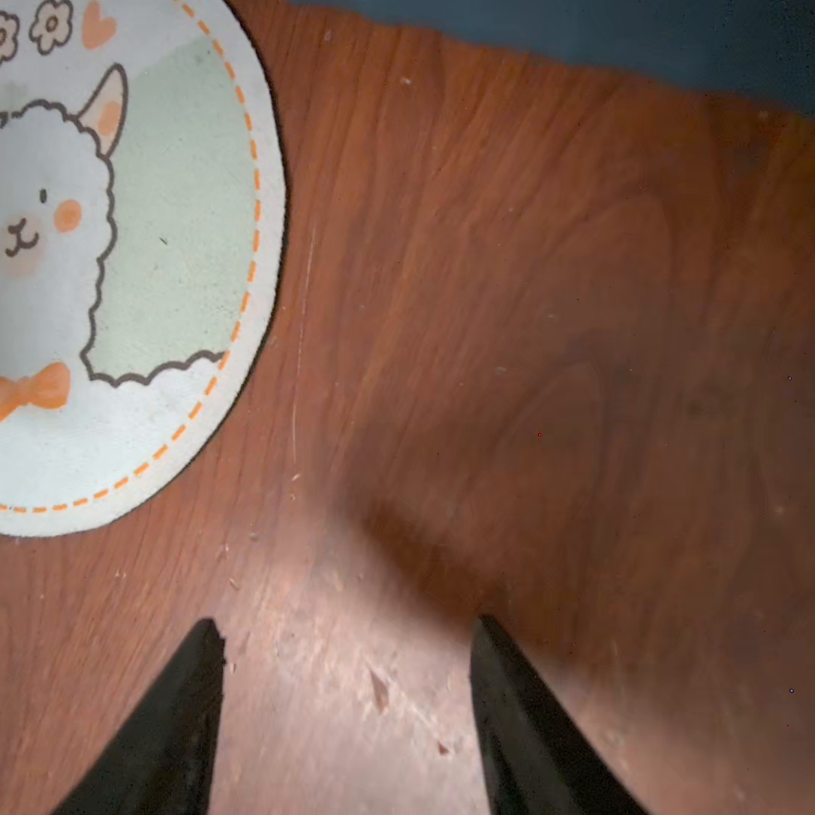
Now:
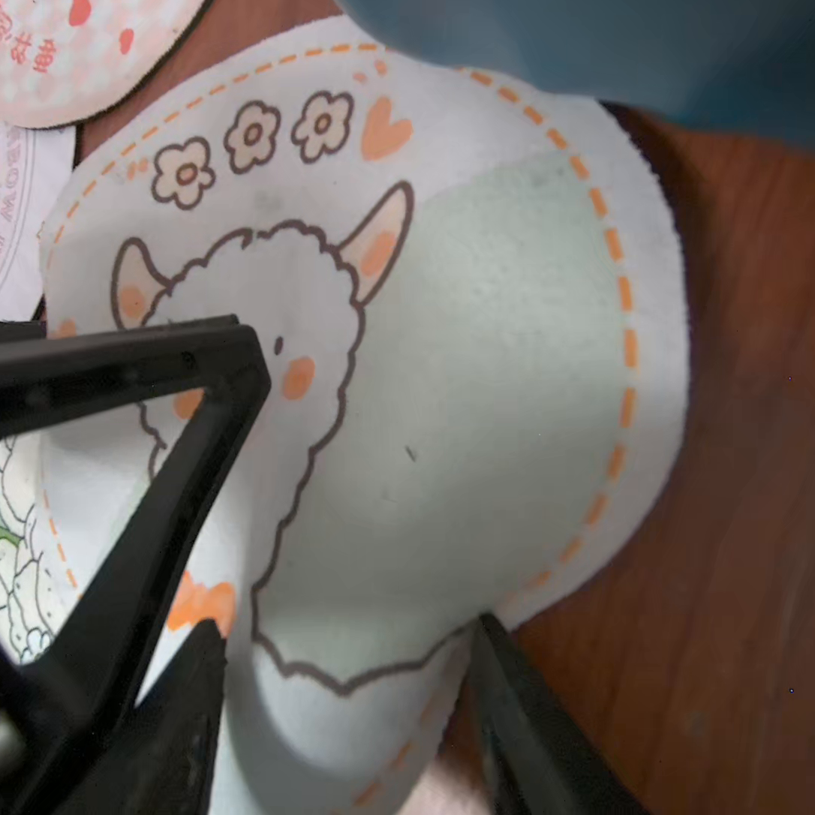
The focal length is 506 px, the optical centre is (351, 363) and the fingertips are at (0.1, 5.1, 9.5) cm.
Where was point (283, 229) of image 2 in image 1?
[31, 108]
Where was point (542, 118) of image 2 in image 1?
[193, 12]
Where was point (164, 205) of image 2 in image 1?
out of view
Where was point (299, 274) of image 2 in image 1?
[49, 140]
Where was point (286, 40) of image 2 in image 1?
out of view
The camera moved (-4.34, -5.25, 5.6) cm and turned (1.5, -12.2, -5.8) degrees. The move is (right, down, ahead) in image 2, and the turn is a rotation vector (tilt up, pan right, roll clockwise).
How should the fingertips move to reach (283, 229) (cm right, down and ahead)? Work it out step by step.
Same point in image 1: (31, 108)
Lens distortion: small, but non-square pixels can throw off triangulation
Estimated depth: about 12.1 cm
Right of the camera: about -1.6 cm
Down from the camera: about -3.0 cm
From the fingertips = (right, down, depth) - fingertips = (-1.6, -3.0, 12.1) - (0.1, 5.1, 9.5) = (-1.7, -8.1, 2.6) cm
Between the fingers? no
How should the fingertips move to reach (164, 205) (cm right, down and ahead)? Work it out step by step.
Same point in image 1: out of view, so can't triangulate
Estimated depth: about 14.2 cm
Right of the camera: about -5.2 cm
Down from the camera: about -4.1 cm
From the fingertips = (right, down, depth) - fingertips = (-5.2, -4.1, 14.2) - (0.1, 5.1, 9.5) = (-5.3, -9.2, 4.7) cm
Between the fingers? no
